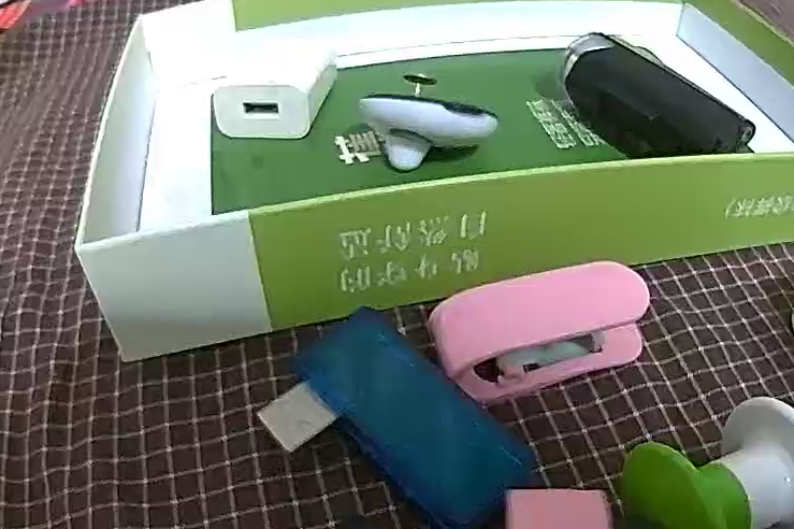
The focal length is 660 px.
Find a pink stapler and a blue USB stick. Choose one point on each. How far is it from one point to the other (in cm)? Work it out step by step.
Pink stapler: pixel (525, 334), depth ≈ 13.7 cm
Blue USB stick: pixel (442, 451), depth ≈ 12.5 cm
Gap across the image ≈ 2.8 cm
Depth gap = 13.7 − 12.5 = 1.2 cm
Straight-line distance = √(gap across the image² + depth gap²) = √(2.8² + 1.2²) = 3.0 cm
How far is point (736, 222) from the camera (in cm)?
17.5
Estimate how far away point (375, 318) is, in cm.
14.3
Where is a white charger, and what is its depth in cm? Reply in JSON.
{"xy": [269, 91], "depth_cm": 18.9}
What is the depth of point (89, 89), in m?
0.224
